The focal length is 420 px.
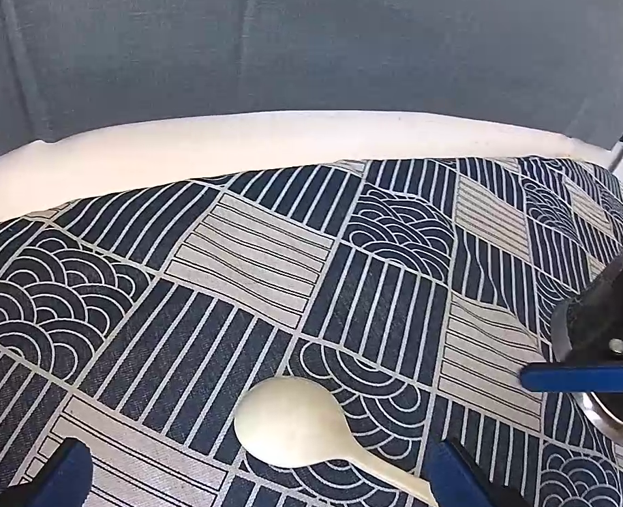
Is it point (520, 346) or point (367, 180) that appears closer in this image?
point (520, 346)

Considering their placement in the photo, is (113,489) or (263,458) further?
(263,458)

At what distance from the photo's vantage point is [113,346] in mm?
165

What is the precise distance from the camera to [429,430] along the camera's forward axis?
0.585ft

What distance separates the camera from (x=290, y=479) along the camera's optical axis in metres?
0.146

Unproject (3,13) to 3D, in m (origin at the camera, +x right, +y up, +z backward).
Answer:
(-0.171, 0.155, -0.168)

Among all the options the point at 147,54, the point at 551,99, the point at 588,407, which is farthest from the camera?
the point at 551,99

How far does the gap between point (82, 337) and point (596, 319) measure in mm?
288

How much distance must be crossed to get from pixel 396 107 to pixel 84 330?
34.0 cm

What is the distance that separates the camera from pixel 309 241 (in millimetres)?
243

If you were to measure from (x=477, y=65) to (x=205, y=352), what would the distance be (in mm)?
390

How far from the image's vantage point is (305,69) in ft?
1.031

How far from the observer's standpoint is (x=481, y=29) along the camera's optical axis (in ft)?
1.140

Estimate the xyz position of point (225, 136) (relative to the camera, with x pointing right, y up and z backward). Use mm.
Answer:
(-60, 88, -297)

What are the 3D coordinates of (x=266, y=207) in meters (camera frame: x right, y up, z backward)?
(-0.027, 0.028, -0.252)

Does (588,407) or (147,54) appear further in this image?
(147,54)

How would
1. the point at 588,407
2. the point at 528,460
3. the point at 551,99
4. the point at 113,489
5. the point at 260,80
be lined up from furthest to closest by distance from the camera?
the point at 551,99 → the point at 260,80 → the point at 588,407 → the point at 528,460 → the point at 113,489

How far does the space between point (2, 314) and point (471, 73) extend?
17.55 inches

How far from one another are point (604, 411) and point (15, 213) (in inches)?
15.07

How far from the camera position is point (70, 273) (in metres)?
0.184

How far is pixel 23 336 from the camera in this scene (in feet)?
0.507

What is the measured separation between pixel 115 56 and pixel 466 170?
29.8cm

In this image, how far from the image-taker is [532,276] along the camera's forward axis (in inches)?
11.34
